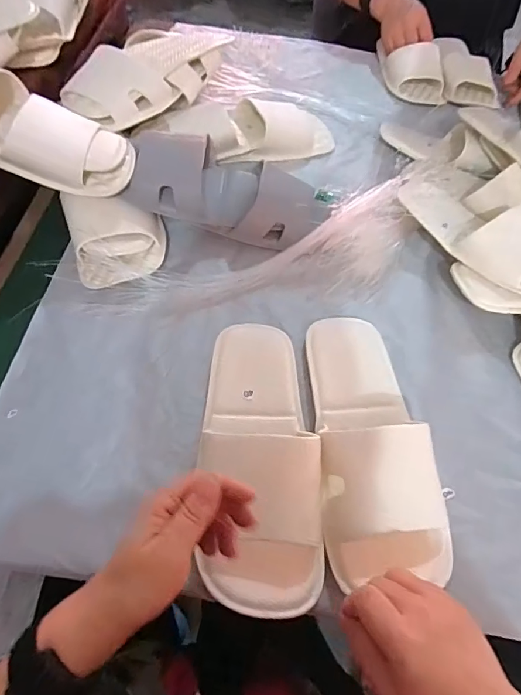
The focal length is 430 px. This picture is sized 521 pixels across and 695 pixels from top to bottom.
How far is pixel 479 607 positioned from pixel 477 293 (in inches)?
12.65

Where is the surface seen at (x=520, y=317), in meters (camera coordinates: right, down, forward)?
(0.319, -0.036, 0.532)

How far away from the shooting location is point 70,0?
0.581 meters

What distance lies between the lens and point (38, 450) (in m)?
0.418

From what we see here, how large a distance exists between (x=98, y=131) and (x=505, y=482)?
0.577 metres

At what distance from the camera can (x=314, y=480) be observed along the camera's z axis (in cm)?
37.3

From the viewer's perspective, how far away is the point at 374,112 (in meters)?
0.751

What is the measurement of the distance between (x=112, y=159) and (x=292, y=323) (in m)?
0.280

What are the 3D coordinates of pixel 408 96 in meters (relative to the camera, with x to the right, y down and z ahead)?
(0.267, -0.454, 0.785)

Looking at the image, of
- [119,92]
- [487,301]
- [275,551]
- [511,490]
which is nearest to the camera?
[275,551]

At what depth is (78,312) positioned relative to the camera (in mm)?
489

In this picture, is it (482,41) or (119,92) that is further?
(482,41)

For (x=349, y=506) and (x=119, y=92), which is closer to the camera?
(x=349, y=506)

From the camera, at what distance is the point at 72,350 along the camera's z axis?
47.0cm

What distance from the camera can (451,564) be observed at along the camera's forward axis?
38.1cm

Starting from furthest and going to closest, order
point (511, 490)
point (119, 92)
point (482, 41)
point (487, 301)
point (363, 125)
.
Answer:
point (482, 41) → point (363, 125) → point (119, 92) → point (487, 301) → point (511, 490)

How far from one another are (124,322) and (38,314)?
95 millimetres

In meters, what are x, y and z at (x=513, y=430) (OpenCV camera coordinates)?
(0.269, 0.088, 0.462)

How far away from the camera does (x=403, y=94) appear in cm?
78.8

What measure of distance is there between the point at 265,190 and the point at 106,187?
0.190 metres

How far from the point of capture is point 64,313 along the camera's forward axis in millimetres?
487

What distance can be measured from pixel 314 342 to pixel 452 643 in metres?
0.296

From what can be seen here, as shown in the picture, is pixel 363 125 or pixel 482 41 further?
pixel 482 41
